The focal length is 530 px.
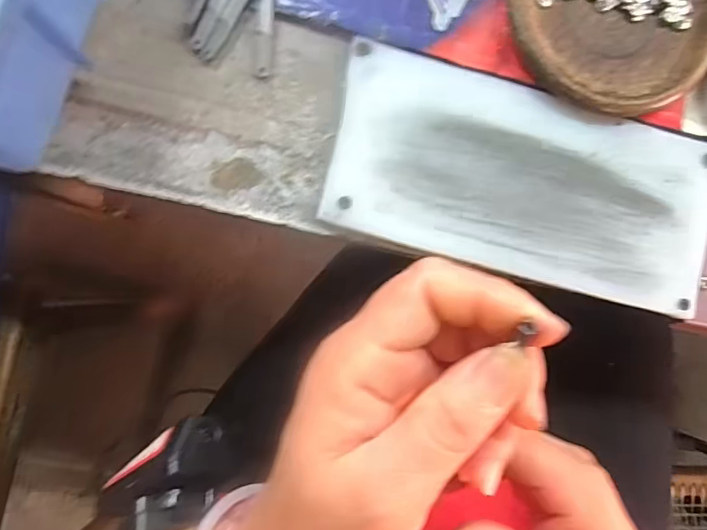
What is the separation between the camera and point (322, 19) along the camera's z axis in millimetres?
268

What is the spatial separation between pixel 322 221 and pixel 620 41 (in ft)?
0.597

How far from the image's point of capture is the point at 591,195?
0.254 meters

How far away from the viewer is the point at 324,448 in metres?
0.157

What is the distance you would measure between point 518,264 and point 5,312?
379mm

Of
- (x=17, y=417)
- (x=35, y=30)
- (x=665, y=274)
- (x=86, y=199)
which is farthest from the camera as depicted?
(x=86, y=199)

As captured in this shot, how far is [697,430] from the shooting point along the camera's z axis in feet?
3.485

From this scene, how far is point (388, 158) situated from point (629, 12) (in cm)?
15.2

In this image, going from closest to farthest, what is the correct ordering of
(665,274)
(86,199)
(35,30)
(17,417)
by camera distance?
(35,30), (665,274), (17,417), (86,199)

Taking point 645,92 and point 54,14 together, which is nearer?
point 54,14

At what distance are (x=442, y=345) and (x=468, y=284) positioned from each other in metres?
0.028

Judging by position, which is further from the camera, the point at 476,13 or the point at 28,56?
the point at 476,13

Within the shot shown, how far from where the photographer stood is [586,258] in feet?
0.828

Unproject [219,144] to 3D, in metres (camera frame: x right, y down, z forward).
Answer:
(-0.061, -0.057, 0.269)

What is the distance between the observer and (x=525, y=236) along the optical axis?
25.4 centimetres

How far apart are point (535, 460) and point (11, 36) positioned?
246 millimetres

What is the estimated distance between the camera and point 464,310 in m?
0.155

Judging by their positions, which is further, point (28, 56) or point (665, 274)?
point (665, 274)

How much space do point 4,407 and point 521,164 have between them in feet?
1.394

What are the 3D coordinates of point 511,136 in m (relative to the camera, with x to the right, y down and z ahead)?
(0.080, -0.064, 0.257)

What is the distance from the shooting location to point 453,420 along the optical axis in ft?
0.483

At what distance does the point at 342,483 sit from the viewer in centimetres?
15.2

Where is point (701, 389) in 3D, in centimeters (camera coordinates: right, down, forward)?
(75.9, 27.2, 104.9)
